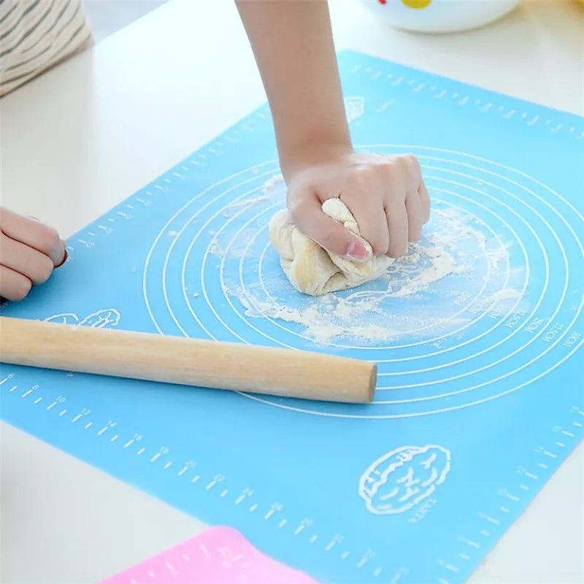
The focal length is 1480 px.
point-to-point distance point x=129, y=363–the dough near x=316, y=258 (mm) = 139
point-to-point distance point x=293, y=308–point x=255, y=290 (mm) = 33
the dough near x=316, y=258 depth value (mm) = 916
camera depth of point x=406, y=296 (mm) = 911
